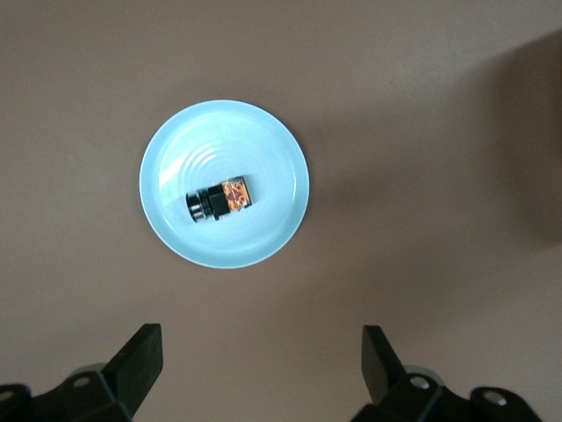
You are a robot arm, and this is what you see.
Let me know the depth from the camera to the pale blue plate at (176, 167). 37.8 centimetres
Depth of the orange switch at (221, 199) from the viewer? 36.8 centimetres
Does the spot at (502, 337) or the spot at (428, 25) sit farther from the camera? the spot at (502, 337)
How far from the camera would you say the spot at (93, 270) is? 39.9 centimetres
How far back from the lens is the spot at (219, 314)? 42.4 centimetres
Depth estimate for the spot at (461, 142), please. 41.0 centimetres
